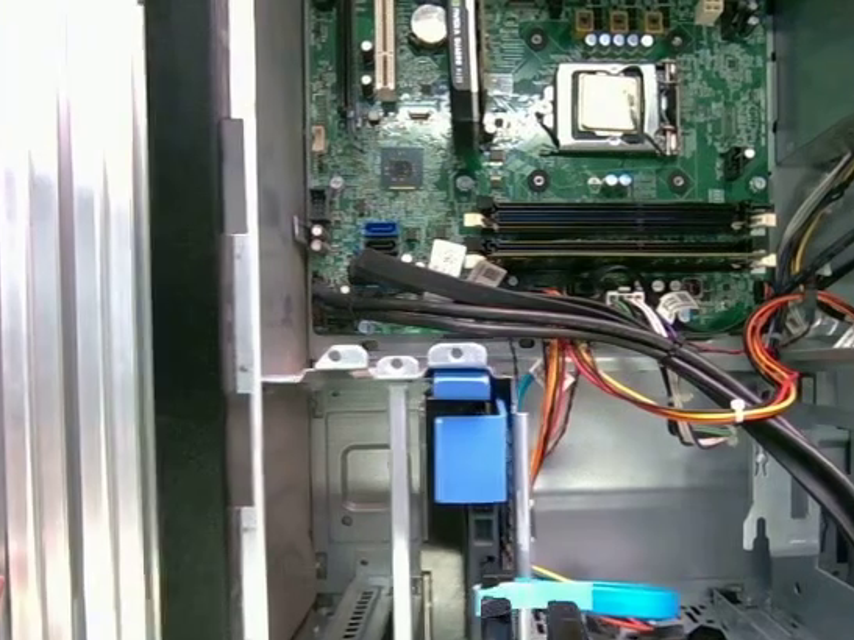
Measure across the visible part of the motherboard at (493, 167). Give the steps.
Actual size: about 24.5 cm
Edges: (309, 167), (767, 167)
Size in the image = 767 - 309 = 458 px
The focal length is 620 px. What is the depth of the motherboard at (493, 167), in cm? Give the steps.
Depth = focal length * actual size / size in the image = 620 * 24.5 / 458 = 33.2 cm
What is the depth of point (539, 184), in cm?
32.7
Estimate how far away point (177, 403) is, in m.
0.166
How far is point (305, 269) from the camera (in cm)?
32.3
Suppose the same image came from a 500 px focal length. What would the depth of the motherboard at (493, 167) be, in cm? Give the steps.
Depth = focal length * actual size / size in the image = 500 * 24.5 / 458 = 26.7 cm
